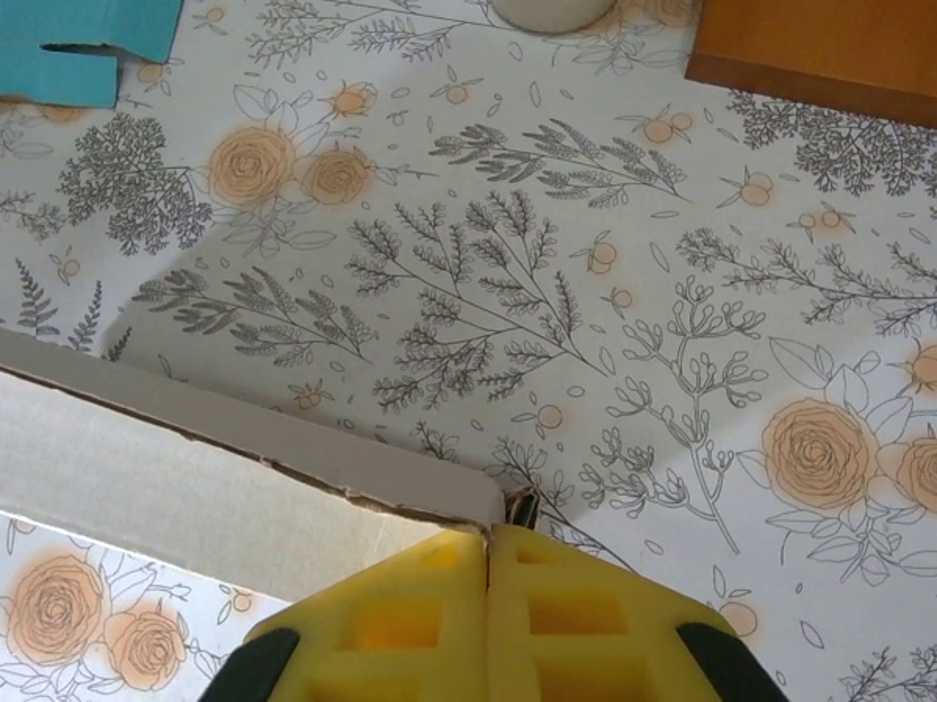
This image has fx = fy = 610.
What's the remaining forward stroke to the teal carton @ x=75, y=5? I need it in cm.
Around 25.5 centimeters.

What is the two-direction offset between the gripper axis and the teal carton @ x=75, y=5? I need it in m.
0.190 meters to the left; 0.089 meters up.

